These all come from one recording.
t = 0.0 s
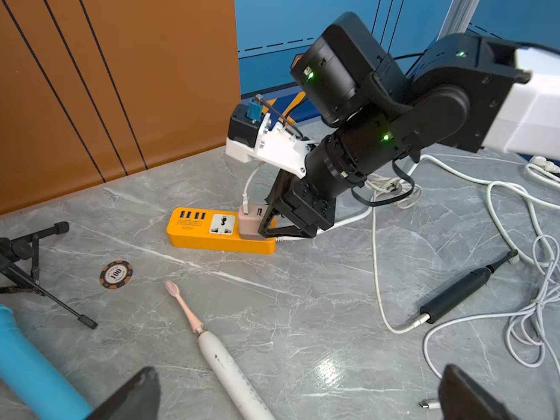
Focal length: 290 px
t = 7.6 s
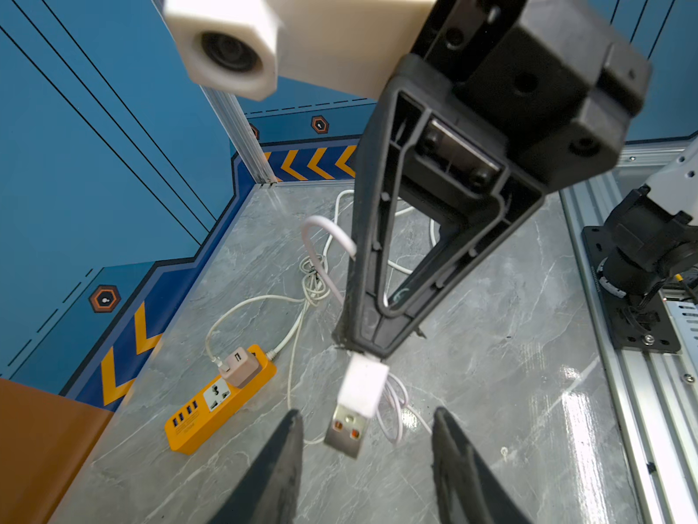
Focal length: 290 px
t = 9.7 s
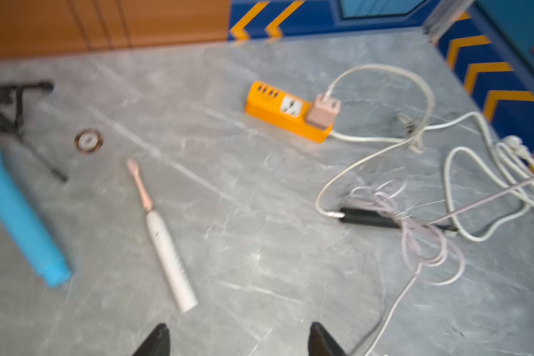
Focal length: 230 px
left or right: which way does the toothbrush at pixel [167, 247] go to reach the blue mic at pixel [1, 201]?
Left.
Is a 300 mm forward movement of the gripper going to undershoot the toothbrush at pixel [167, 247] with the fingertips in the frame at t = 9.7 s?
Nope.
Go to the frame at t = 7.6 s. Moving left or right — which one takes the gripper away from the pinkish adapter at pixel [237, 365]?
Right.
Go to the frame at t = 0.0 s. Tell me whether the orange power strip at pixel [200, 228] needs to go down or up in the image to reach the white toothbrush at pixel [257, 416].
Down.
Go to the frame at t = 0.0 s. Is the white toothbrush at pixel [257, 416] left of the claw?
Yep.
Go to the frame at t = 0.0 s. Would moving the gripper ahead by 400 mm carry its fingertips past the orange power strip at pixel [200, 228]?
Yep.
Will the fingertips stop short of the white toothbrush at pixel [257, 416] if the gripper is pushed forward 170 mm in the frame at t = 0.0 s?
Nope.
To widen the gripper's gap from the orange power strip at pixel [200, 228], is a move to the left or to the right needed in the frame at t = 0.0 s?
Right.
